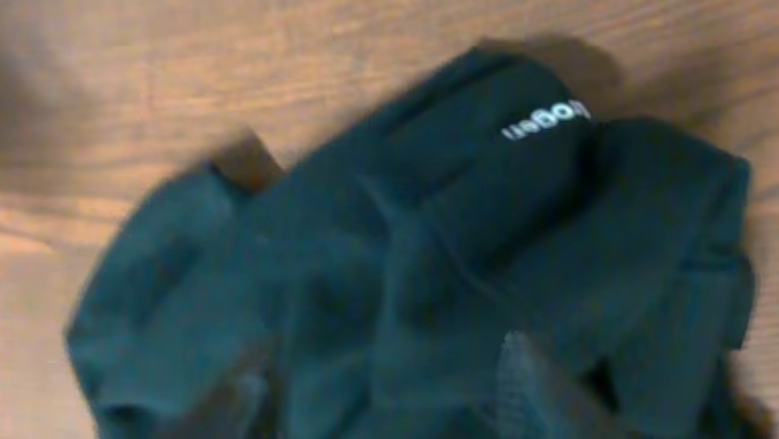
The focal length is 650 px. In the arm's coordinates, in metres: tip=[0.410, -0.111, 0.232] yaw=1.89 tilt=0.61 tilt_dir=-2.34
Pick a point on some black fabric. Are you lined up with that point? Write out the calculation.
Black fabric: pixel (491, 217)
Spot straight below the gripper: (529, 278)
Error right in the image: about -0.016 m
Error up in the image: about 0.024 m
Image right, in the arm's axes = (cos(yaw), sin(yaw)) = (cos(1.89), sin(1.89)) = (-0.314, 0.949)
Image up, in the arm's axes = (-sin(yaw), cos(yaw)) = (-0.949, -0.314)
Move = error right * image right + error up * image up = -0.016 * (-0.314, 0.949) + 0.024 * (-0.949, -0.314) = (-0.018, -0.023) m
Target = tip + move = (0.410, -0.111) + (-0.018, -0.023) = (0.392, -0.134) m
Distance to move = sqrt((-0.018)^2 + (-0.023)^2) = 0.029 m
Lined up (within 0.02 m)? 0.029 >= 0.02, so no
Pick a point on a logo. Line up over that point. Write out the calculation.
Logo: pixel (545, 119)
Spot straight below the gripper: (529, 278)
Error right in the image: about 0.006 m
Error up in the image: about 0.067 m
Image right, in the arm's axes = (cos(yaw), sin(yaw)) = (cos(1.89), sin(1.89)) = (-0.314, 0.949)
Image up, in the arm's axes = (-sin(yaw), cos(yaw)) = (-0.949, -0.314)
Move = error right * image right + error up * image up = 0.006 * (-0.314, 0.949) + 0.067 * (-0.949, -0.314) = (-0.065, -0.015) m
Target = tip + move = (0.410, -0.111) + (-0.065, -0.015) = (0.345, -0.126) m
Distance to move = sqrt((-0.065)^2 + (-0.015)^2) = 0.067 m
Lined up to begin with (within 0.02 m)? 0.067 >= 0.02, so no
